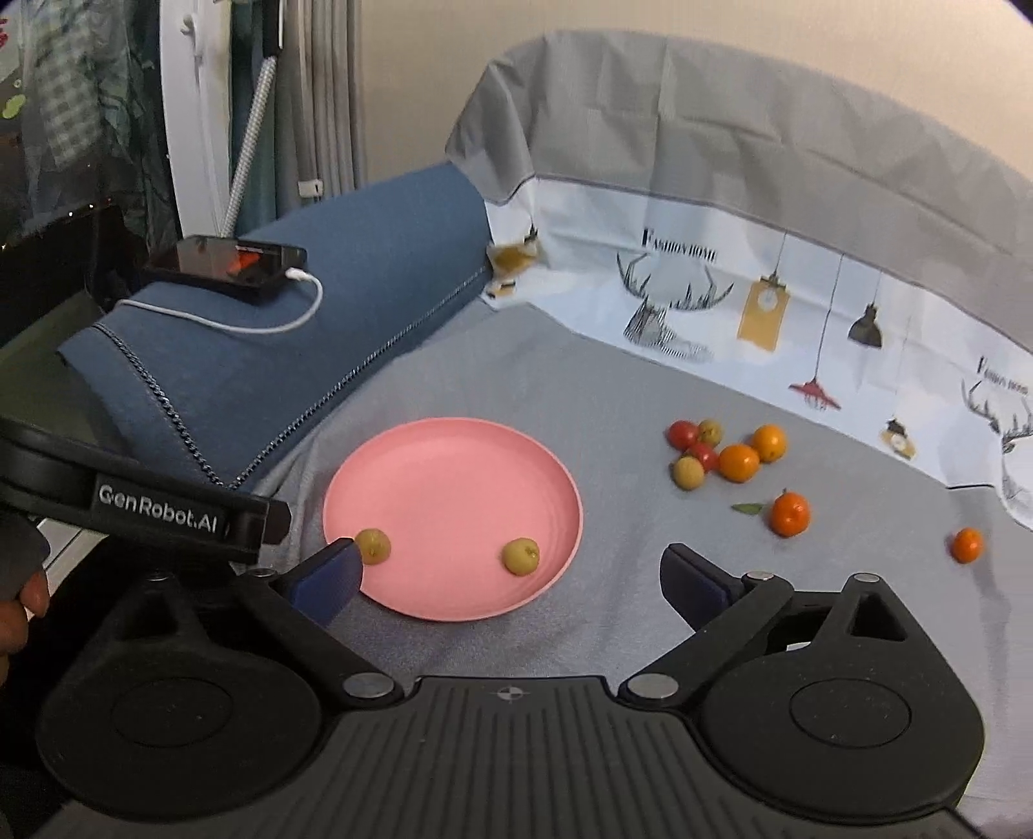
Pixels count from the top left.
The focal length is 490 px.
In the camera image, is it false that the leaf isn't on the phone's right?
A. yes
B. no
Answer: A. yes
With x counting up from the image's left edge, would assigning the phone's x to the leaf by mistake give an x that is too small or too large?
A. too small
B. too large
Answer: A. too small
